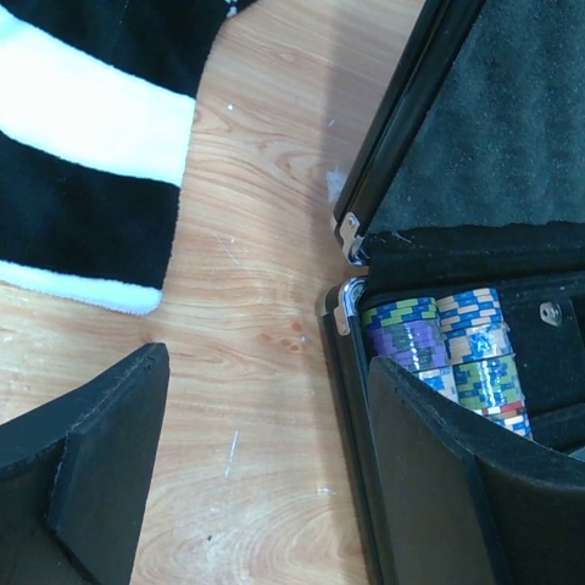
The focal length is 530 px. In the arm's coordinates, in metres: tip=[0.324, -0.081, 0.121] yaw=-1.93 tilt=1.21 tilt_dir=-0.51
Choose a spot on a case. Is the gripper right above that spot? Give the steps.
Case: at (570, 137)
Going straight down, the gripper lands at: (180, 401)
Error right in the picture ≈ 0.166 m
Error up in the picture ≈ 0.131 m
Picture right, in the arm's axes = (cos(yaw), sin(yaw)) = (cos(-1.93), sin(-1.93)) = (-0.352, -0.936)
Picture up, in the arm's axes = (-sin(yaw), cos(yaw)) = (0.936, -0.352)
Move = error right * picture right + error up * picture up = 0.166 * (-0.352, -0.936) + 0.131 * (0.936, -0.352) = (0.064, -0.201) m
New position = tip + move = (0.324, -0.081) + (0.064, -0.201) = (0.388, -0.282) m
Length of the move = sqrt(0.064^2 + (-0.201)^2) = 0.211 m
Lined up (within 0.02 m)? 0.211 >= 0.02, so no
